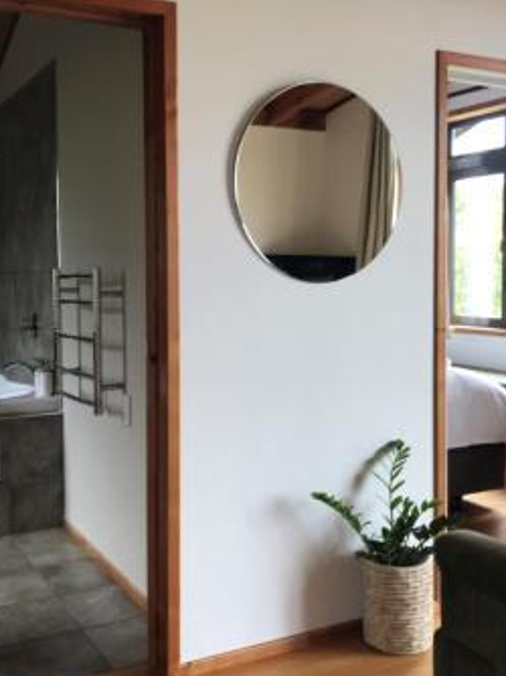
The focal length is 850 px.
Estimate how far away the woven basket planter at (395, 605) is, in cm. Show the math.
Edge pixels: (396, 566), (397, 655)
Actual size ≈ 29.3 cm
Size in pixels = √((397 − 396)² + (655 − 566)²) = 89 px
Distance = focal length × actual size / size in pixels = 850 × 29.3 / 89 = 279.8 cm
